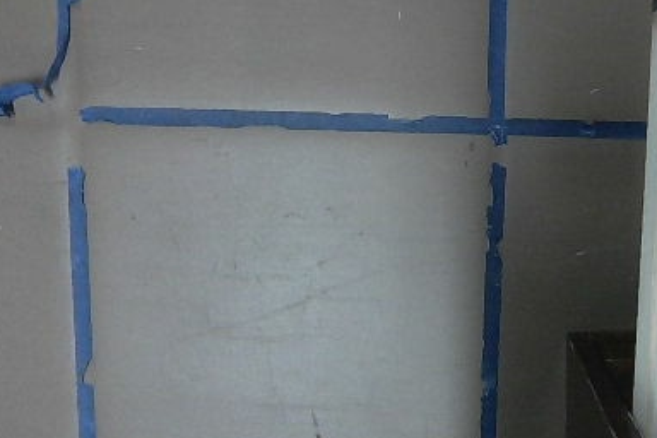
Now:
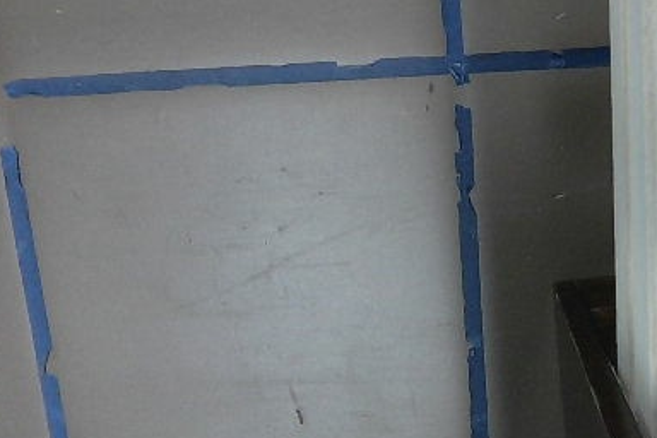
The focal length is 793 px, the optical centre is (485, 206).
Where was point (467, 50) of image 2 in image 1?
[508, 114]
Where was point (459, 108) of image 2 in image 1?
[495, 166]
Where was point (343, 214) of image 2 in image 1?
[379, 254]
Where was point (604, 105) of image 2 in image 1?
[627, 174]
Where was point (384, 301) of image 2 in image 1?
[409, 338]
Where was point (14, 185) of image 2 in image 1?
[77, 203]
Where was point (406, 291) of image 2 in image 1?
[431, 330]
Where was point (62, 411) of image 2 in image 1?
[94, 419]
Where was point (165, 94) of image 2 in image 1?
[228, 131]
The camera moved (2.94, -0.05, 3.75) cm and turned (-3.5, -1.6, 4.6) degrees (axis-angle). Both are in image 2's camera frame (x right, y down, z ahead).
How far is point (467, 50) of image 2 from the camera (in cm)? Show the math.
In image 1: (508, 114)
Lens distortion: small
Corrected for the turn = (508, 114) rotated by (3.5, 1.6, -4.6) degrees = (521, 62)
Disparity in x = 521 - 467 = 54 px
Pixels from centre = 521 - 485 = 36 px
Depth = (focal length * move right - pixels from centre * move ahead) / disparity = (793 * 2.94 - 36 * 3.75) / 54 = (2331.42 - 135) / 54 = 2196.42 / 54 = 40.7 cm
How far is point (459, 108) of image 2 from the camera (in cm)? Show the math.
In image 1: (495, 166)
Lens distortion: small
Corrected for the turn = (495, 166) rotated by (3.5, 1.6, -4.6) degrees = (512, 116)
Disparity in x = 512 - 459 = 53 px
Pixels from centre = 512 - 485 = 27 px
Depth = (focal length * move right - pixels from centre * move ahead) / disparity = (793 * 2.94 - 27 * 3.75) / 53 = (2331.42 - 101.25) / 53 = 2230.17 / 53 = 42.1 cm
